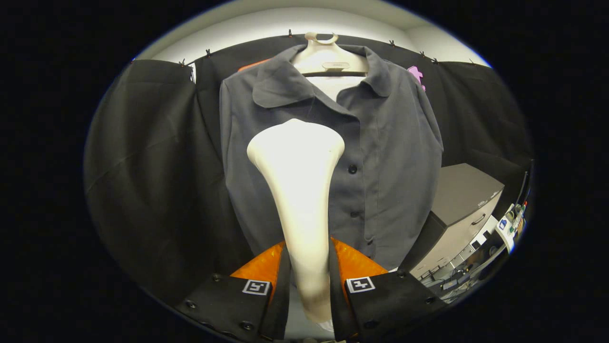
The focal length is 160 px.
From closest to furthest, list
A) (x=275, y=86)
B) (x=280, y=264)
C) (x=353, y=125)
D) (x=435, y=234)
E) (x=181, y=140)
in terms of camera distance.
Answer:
(x=280, y=264)
(x=275, y=86)
(x=353, y=125)
(x=435, y=234)
(x=181, y=140)

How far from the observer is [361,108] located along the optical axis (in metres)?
0.25

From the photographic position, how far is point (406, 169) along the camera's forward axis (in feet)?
0.97

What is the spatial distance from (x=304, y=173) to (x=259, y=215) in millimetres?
195

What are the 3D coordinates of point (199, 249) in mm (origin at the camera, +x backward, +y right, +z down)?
(-731, -726, 547)

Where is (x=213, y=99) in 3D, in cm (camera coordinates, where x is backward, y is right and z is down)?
(-78.0, -64.7, -60.8)

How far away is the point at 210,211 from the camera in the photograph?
36.78 inches

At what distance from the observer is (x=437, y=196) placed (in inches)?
15.35

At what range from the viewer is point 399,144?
0.911 ft

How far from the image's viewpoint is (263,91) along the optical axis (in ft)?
0.69

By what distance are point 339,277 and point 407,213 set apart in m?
0.35

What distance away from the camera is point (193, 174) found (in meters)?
0.83

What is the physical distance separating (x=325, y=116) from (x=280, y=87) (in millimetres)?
93

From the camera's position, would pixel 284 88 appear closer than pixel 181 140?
Yes

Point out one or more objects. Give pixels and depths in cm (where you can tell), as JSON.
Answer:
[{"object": "cream steamer", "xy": [299, 190], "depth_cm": 11.5}, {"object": "pale hanger", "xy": [328, 59]}, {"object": "grey shirt", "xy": [380, 156], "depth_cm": 28.1}]

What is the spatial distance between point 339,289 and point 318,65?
0.35 m

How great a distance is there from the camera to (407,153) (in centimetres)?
28.4

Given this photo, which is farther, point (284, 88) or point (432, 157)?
point (432, 157)
